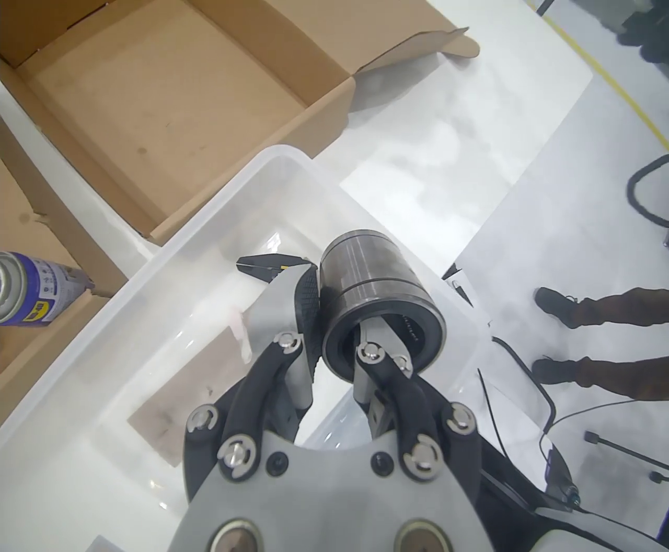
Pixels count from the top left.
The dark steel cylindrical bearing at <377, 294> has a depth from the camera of ten centimetres.
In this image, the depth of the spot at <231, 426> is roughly seven centimetres.
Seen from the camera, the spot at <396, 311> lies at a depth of eleven centimetres.
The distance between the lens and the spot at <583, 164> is one hundred twenty-two centimetres.
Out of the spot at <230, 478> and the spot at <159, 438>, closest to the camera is the spot at <230, 478>.
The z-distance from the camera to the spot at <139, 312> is twenty-two centimetres.
